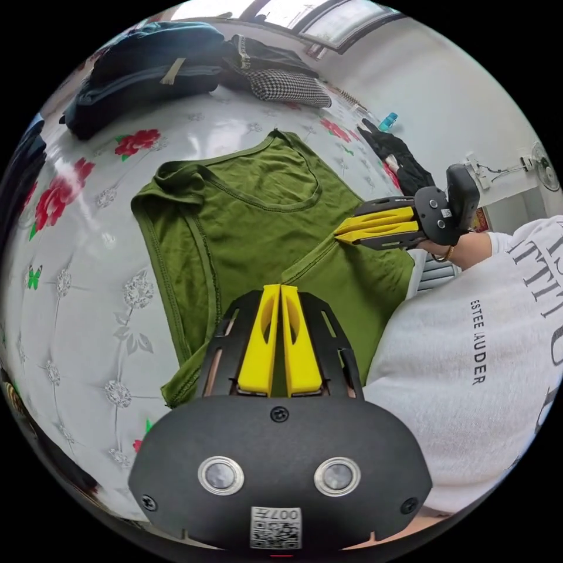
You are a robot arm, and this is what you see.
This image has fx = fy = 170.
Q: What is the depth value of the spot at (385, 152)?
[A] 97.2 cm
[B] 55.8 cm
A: [B]
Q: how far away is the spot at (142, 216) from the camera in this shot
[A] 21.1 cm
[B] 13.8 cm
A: [B]
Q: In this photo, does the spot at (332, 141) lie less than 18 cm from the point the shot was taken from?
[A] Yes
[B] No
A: [B]
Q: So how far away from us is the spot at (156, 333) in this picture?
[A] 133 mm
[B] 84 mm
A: [A]
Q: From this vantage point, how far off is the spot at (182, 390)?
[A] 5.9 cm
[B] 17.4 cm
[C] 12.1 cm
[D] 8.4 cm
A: [C]
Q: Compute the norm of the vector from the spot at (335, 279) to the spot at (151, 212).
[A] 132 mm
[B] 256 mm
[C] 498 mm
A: [B]
